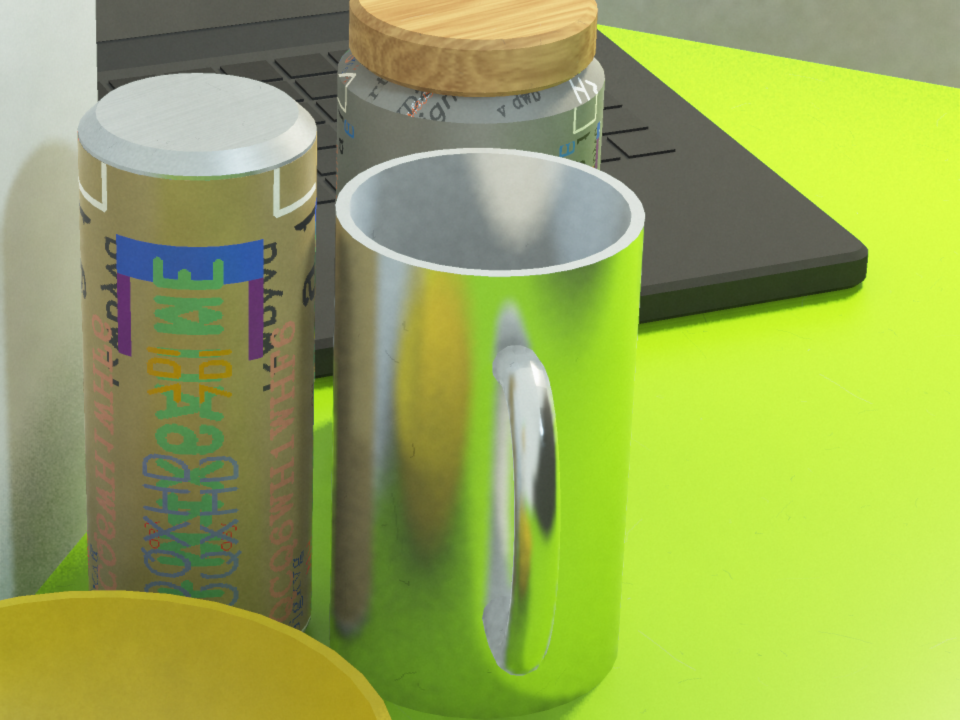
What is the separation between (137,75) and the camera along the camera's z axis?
1.063m

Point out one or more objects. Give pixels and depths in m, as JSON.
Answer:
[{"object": "mug", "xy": [479, 424], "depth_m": 0.720}]

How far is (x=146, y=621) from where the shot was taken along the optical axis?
0.719 metres

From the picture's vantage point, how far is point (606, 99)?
1056 millimetres

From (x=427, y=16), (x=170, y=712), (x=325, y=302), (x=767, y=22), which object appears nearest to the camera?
(x=170, y=712)

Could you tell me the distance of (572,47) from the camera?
0.801 m

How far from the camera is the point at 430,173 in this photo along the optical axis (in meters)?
0.762

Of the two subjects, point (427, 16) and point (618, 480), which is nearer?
point (618, 480)

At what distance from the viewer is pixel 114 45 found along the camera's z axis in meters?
1.068

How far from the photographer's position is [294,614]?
77.1cm

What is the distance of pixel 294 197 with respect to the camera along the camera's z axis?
2.363 feet

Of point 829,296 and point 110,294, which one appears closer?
point 110,294

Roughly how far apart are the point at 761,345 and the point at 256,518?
229 mm

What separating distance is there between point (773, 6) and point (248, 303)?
559 mm

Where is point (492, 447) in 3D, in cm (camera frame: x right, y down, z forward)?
(0.3, 1.9, 72.3)

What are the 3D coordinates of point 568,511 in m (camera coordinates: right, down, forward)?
(0.020, 0.034, 0.738)

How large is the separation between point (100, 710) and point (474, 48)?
0.186 m

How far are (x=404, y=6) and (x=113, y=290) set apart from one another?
127 mm
